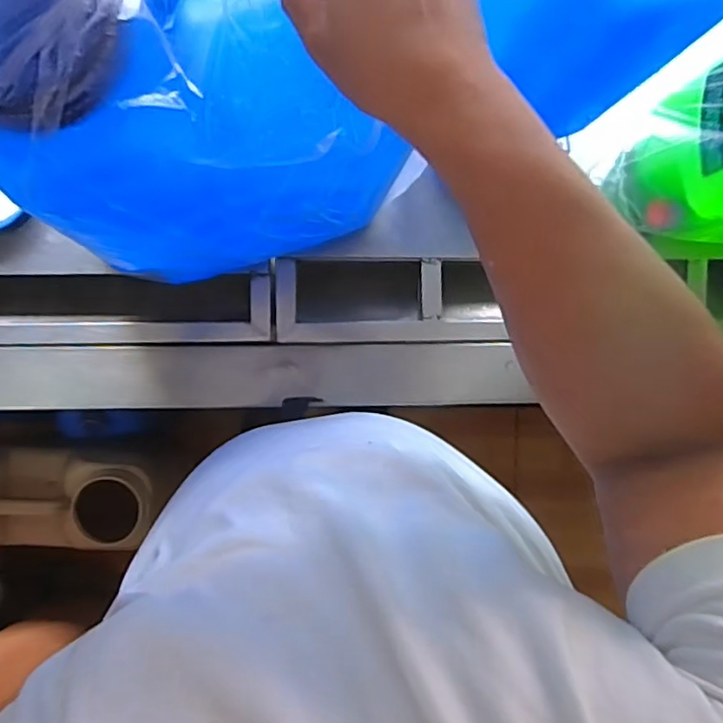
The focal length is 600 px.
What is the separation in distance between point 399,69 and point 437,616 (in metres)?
0.24

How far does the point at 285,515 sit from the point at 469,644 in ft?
0.46

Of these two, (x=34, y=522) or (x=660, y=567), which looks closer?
(x=660, y=567)

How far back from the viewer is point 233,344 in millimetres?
760

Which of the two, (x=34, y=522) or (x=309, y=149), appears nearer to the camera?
(x=309, y=149)

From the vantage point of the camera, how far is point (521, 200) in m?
0.29

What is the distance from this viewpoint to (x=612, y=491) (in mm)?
327

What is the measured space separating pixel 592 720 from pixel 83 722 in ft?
0.58

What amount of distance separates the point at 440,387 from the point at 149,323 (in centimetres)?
37.8

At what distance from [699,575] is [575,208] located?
16.3 cm

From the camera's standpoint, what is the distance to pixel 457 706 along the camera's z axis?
0.21m

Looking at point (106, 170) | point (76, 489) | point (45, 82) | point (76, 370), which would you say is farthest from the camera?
point (76, 489)

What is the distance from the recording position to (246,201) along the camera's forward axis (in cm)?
45.6

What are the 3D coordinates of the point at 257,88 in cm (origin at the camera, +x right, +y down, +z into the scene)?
(-6.2, -15.8, 36.1)

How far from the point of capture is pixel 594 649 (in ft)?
0.75

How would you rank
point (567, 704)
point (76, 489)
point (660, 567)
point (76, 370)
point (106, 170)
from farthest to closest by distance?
point (76, 489), point (76, 370), point (106, 170), point (660, 567), point (567, 704)

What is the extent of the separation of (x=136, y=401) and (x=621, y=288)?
65.0cm

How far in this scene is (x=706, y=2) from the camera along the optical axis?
447mm

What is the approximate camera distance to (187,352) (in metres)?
0.77

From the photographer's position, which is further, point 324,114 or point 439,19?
point 324,114

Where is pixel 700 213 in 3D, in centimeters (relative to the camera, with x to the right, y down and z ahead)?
(36.9, -15.9, 70.6)

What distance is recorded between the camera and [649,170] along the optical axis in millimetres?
737

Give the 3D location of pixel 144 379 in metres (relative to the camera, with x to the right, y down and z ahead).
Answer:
(-0.287, 0.025, 0.772)
